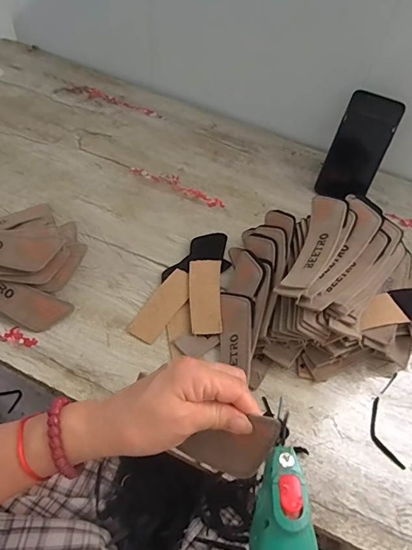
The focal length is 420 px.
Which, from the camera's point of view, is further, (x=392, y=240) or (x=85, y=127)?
(x=85, y=127)

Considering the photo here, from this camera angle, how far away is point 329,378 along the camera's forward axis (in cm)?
50.8

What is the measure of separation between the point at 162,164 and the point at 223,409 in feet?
1.70

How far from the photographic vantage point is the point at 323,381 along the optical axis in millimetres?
505

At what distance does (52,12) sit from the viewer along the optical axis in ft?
3.24

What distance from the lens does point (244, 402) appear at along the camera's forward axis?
30.9 centimetres

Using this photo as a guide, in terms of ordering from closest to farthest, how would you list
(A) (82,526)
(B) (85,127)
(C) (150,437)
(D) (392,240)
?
(C) (150,437), (A) (82,526), (D) (392,240), (B) (85,127)

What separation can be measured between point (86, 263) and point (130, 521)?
0.32 metres

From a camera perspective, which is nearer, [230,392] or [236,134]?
[230,392]

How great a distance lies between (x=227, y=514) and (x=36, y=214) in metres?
0.46

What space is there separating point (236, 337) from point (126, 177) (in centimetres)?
35.5

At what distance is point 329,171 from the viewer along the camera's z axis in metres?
0.71

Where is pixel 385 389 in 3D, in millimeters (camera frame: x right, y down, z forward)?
(219, 140, 509)

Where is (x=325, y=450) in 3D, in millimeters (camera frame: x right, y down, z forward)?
(131, 192, 456)

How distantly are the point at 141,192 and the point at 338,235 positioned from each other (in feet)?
1.08

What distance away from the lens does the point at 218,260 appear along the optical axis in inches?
23.41

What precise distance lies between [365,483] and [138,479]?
24.8 cm

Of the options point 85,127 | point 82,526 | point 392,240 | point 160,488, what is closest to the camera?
point 82,526

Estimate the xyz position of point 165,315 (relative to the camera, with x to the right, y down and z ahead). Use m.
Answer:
(-0.052, 0.052, 0.537)

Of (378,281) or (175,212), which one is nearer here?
(378,281)

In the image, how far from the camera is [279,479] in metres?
0.27

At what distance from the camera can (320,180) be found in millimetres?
715

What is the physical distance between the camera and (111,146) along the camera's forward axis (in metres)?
0.75
